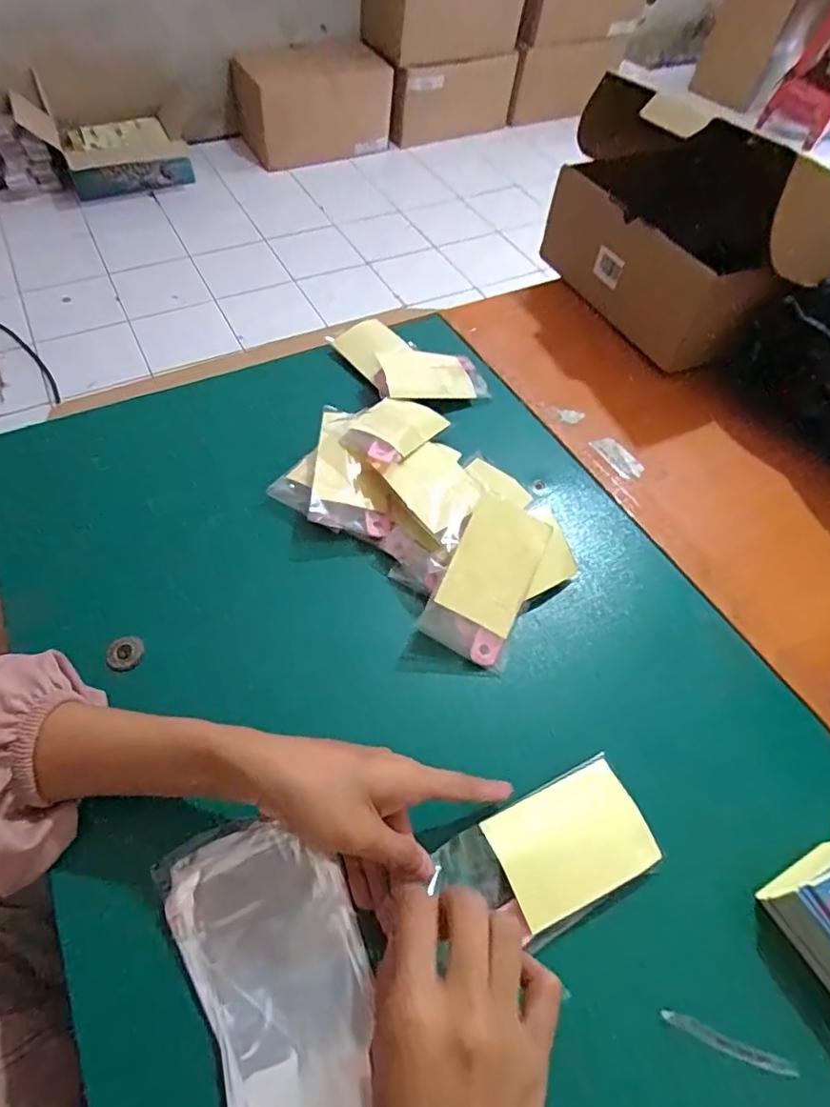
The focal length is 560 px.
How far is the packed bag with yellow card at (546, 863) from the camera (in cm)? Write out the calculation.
Endpoints: (441, 881), (610, 766)
Physical span ≈ 11.8 cm
Span in pixels = sqrt((610 - 441)^2 + (881 - 766)^2) = 204 px
Depth = focal length * physical span / span in pixels = 560 * 11.8 / 204 = 32.4 cm
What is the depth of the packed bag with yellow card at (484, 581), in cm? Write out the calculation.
Endpoints: (524, 509), (453, 652)
Physical span ≈ 11.5 cm
Span in pixels = sqrt((524 - 453)^2 + (652 - 509)^2) = 160 px
Depth = focal length * physical span / span in pixels = 560 * 11.5 / 160 = 40.2 cm
